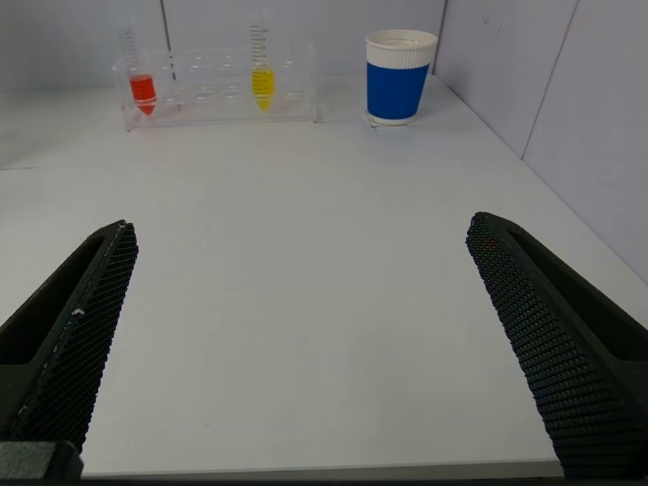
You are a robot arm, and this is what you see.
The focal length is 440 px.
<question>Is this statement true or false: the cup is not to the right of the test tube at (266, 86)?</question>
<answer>false</answer>
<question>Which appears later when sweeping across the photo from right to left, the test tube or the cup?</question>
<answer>the test tube</answer>
